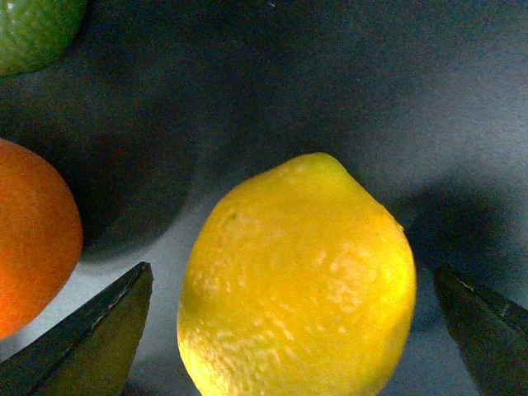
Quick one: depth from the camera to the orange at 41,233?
131 millimeters
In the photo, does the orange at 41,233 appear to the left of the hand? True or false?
True
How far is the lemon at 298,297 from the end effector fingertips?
26 millimeters
